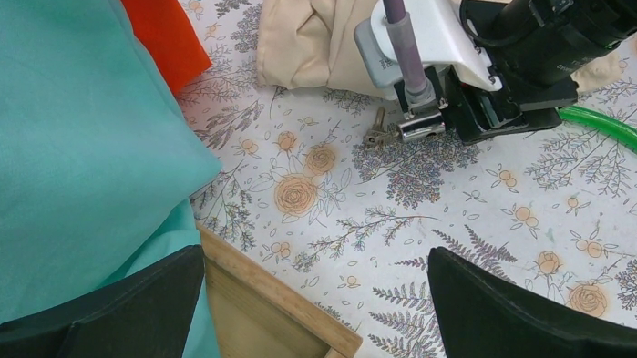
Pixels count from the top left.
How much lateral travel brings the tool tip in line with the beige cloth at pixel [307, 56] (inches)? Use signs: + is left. 0.4
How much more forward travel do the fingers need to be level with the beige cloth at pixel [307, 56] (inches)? 9.9
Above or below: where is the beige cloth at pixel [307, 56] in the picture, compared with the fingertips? above
